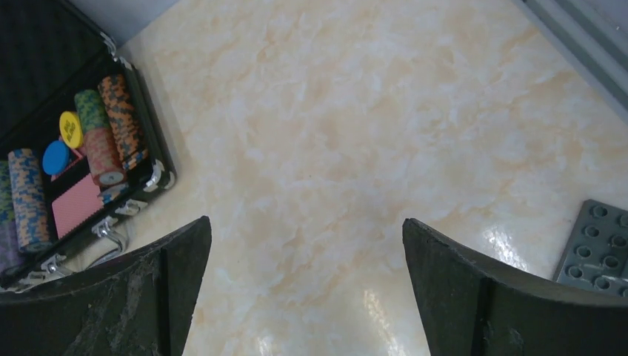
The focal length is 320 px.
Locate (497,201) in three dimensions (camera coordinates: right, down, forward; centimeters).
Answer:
(15.5, 1.8, 26.9)

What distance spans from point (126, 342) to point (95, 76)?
479 mm

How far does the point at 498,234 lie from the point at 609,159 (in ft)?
0.332

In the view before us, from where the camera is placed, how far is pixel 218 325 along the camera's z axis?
33.7 cm

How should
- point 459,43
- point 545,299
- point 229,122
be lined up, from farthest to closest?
point 229,122, point 459,43, point 545,299

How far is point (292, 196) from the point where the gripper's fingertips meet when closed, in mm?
189

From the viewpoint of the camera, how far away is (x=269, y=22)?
1.312 ft

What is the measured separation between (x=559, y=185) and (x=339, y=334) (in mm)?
224

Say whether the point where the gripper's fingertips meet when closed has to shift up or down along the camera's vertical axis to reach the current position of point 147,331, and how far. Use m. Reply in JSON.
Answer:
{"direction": "down", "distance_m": 0.023}

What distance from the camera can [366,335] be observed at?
0.927 feet

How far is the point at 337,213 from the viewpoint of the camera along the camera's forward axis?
31.6 centimetres

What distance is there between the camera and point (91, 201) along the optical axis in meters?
0.413

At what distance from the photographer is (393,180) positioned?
0.303 metres

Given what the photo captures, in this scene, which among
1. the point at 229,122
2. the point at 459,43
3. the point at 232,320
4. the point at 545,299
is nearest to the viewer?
the point at 545,299

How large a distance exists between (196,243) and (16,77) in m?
0.490

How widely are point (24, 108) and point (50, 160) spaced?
0.084 m

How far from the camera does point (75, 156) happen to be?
1.475 ft

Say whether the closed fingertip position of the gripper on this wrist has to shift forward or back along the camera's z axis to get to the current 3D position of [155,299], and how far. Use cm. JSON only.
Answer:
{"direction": "back", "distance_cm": 5.4}

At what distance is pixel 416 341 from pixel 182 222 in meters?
0.283

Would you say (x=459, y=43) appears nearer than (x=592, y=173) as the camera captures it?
No

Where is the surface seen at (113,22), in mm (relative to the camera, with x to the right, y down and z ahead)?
(-298, -233, 470)

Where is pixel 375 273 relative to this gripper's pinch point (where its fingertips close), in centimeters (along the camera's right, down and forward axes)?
(5.9, 6.4, 14.3)

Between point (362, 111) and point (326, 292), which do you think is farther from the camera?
point (362, 111)

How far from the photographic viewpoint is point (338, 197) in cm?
32.0

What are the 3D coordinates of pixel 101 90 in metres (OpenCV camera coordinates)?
(-0.283, -0.119, 0.423)

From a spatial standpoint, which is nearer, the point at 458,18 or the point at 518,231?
the point at 518,231

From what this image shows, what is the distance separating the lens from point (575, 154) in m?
0.256
